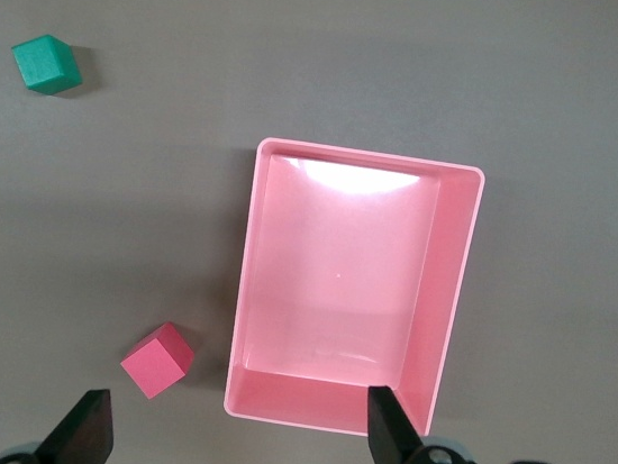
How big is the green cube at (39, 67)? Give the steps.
True span ≈ 6.4 cm
Opposite edges: (21, 75), (72, 55)
Apparent span = √((72 - 21)² + (75 - 55)²) = 55 px
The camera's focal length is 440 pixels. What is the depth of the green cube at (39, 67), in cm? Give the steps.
Distance = focal length × true span / apparent span = 440 × 6.4 / 55 = 51.2 cm
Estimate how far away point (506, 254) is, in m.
0.558
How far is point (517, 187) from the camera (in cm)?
54.4
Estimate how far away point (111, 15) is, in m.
0.532
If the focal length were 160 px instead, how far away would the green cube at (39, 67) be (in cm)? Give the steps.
Distance = focal length × true span / apparent span = 160 × 6.4 / 55 = 18.6 cm
